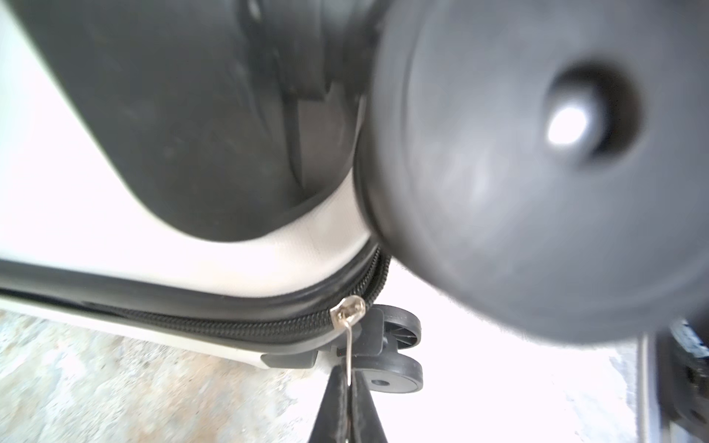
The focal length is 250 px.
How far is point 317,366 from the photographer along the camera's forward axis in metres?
0.197

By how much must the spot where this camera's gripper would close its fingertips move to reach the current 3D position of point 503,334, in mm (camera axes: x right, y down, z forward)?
(150, 36, 137)

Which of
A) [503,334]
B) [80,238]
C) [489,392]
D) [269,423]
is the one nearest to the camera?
[80,238]

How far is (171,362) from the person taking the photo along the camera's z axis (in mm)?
189

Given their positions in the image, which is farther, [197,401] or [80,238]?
[197,401]

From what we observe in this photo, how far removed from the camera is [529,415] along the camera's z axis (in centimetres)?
19.5

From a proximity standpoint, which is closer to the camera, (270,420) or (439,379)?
(270,420)

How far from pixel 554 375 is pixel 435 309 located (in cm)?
11.0

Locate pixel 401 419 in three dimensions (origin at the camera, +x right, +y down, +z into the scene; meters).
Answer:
(0.043, 0.127, 0.183)

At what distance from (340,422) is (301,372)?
14.4 cm

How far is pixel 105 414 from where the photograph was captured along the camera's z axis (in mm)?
167

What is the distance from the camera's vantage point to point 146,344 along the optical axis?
0.636ft

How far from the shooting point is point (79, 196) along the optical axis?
0.065m

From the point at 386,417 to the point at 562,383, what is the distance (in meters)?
0.160

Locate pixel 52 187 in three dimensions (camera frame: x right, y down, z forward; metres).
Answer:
(-0.075, -0.012, 0.064)

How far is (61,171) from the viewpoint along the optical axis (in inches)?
2.44

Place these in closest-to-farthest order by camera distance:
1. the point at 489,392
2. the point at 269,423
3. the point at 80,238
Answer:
the point at 80,238 < the point at 269,423 < the point at 489,392

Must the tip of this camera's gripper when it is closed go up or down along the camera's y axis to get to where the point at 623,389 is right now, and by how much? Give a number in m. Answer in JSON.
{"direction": "down", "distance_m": 0.074}

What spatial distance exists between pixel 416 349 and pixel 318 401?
9.0 cm

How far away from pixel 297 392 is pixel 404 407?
0.270 feet

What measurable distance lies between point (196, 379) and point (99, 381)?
6.7cm

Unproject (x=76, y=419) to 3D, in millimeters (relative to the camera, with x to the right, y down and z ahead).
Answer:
(-178, 115, 164)

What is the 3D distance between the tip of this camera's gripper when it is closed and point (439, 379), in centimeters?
14.7

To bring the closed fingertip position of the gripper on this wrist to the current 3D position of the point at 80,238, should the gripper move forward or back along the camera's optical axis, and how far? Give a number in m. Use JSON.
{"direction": "back", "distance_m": 0.021}

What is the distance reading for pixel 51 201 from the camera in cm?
6.5

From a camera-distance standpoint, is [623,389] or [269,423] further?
[623,389]

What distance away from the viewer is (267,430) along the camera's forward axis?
6.75 inches
